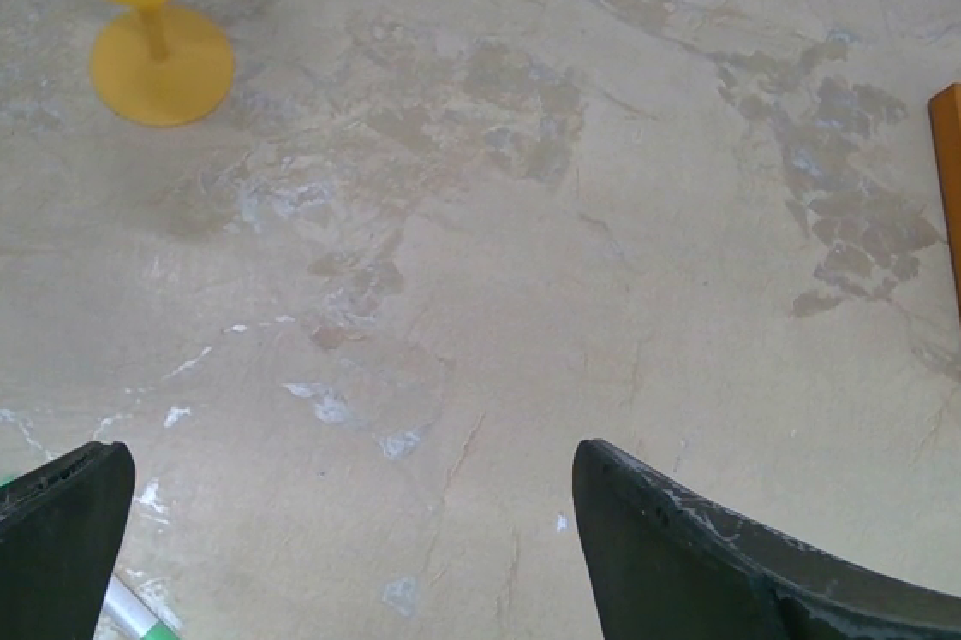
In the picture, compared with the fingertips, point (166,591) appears lower.
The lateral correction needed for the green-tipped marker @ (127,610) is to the left.
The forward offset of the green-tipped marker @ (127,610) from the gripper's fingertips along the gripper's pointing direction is 4.3 centimeters.
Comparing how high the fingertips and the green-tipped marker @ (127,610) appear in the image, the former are higher.
